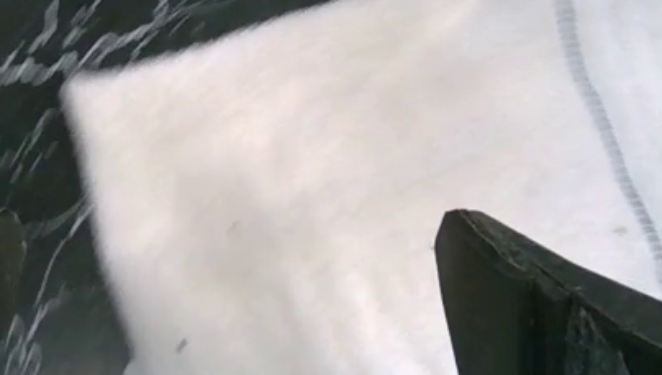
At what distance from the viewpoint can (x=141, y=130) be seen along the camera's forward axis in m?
0.268

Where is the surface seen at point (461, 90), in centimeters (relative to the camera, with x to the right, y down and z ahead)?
(5.2, -3.9, 29.1)

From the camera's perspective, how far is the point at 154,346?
0.267 metres

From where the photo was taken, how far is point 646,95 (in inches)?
11.93

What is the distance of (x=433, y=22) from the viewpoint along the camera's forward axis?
0.948 feet

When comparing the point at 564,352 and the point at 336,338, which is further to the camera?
the point at 336,338

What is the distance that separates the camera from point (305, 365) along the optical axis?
0.892 feet

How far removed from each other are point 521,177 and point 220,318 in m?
0.131

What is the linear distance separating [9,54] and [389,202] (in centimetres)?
17.1

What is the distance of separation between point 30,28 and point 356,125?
0.477 feet

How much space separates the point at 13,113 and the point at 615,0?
0.255m

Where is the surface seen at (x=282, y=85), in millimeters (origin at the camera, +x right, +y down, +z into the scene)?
(-20, -40, 280)

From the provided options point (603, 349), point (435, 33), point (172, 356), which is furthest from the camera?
point (435, 33)

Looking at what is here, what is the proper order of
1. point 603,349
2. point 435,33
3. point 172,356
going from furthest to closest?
1. point 435,33
2. point 172,356
3. point 603,349

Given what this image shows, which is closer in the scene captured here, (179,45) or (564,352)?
(564,352)

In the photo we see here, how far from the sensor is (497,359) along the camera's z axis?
0.389 ft

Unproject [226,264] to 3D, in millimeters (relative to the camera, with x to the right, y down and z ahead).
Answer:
(-40, 29, 272)

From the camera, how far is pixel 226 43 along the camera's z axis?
0.917ft

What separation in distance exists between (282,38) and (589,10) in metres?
0.127

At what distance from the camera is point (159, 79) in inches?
10.68

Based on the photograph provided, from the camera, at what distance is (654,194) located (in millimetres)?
304

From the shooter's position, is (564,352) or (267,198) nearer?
(564,352)

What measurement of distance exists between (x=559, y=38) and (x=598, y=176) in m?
0.058
